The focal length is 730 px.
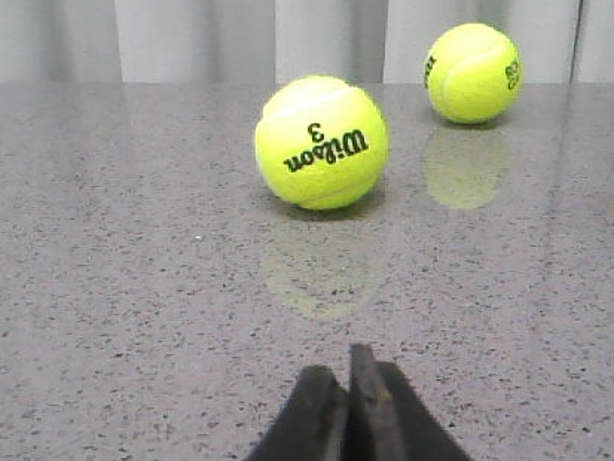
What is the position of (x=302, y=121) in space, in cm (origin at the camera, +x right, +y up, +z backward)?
(-0.2, 5.3, -35.5)

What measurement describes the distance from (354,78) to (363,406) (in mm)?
576

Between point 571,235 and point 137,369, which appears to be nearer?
point 137,369

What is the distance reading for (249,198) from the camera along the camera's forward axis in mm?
407

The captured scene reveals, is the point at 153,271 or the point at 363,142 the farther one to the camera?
the point at 363,142

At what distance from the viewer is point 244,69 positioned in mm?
659

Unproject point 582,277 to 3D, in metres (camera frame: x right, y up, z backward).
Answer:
(0.118, -0.020, -0.308)

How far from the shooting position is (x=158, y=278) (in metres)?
0.324

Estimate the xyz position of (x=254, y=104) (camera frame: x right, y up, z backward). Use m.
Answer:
(-0.041, 0.101, -0.590)

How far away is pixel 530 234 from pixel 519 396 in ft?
0.432

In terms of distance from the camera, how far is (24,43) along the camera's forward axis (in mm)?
669

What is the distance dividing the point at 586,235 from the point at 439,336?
4.71 inches

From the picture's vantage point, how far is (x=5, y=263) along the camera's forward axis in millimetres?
344

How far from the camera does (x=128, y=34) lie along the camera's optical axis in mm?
644

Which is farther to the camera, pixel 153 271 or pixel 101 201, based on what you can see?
pixel 101 201

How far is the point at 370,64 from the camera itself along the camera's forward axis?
0.651 metres

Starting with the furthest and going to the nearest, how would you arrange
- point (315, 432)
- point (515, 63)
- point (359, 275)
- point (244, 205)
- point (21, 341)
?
point (515, 63) > point (244, 205) > point (359, 275) > point (21, 341) > point (315, 432)

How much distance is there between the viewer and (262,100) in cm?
60.3

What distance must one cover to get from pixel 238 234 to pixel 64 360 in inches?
4.67

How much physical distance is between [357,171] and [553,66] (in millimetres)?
348

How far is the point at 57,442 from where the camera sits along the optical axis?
0.228 m

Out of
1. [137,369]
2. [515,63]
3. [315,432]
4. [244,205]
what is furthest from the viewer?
[515,63]
